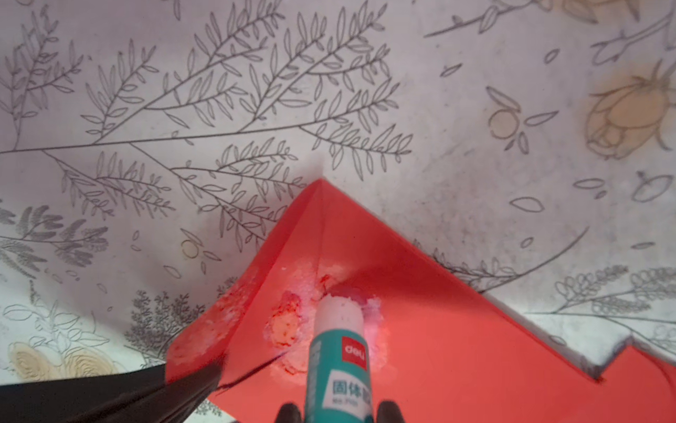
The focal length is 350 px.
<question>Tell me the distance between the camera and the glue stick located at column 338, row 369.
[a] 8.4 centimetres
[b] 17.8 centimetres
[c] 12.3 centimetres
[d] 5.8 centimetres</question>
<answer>a</answer>
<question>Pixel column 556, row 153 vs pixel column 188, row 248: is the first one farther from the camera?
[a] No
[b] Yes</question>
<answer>a</answer>
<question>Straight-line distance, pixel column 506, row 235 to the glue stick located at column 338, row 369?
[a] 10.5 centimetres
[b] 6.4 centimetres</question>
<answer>b</answer>
